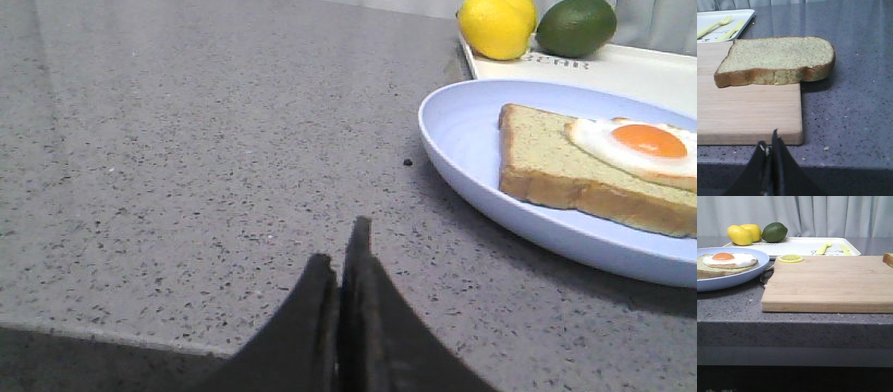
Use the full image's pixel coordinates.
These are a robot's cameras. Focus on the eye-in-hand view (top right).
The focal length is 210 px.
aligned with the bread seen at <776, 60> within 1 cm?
No.
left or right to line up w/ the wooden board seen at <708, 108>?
In this image, the wooden board seen at <708, 108> sits on the gripper's left.
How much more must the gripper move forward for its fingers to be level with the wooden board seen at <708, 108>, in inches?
Measured along the approach axis, the fingertips are short of the wooden board seen at <708, 108> by 4.1 in.
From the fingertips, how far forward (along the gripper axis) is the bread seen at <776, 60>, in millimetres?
Measured along the approach axis, the fingertips are short of the bread seen at <776, 60> by 167 mm.
